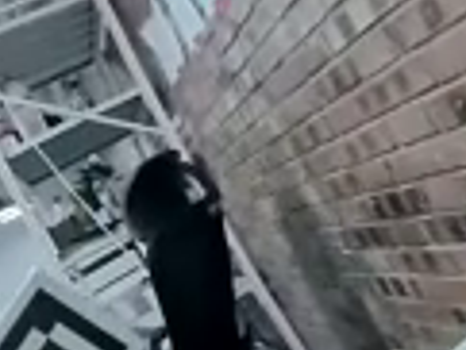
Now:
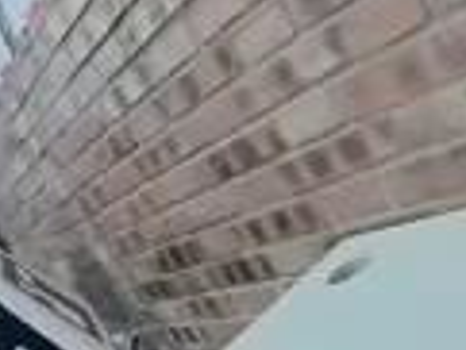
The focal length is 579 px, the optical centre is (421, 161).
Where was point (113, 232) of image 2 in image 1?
[326, 173]
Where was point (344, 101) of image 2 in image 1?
out of view
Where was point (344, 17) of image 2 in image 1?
out of view
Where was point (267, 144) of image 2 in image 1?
out of view
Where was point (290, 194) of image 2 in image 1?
out of view
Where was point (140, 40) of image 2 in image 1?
out of view
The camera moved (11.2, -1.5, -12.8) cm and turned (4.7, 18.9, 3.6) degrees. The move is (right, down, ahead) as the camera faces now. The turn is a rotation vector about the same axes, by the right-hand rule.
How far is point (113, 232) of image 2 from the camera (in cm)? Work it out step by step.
Same point in image 1: (326, 173)
Lens distortion: too large to triangulate
Estimated depth ≈ 120.5 cm
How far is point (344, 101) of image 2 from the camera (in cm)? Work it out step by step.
Same point in image 1: out of view, so can't triangulate
Estimated depth ≈ 67.8 cm
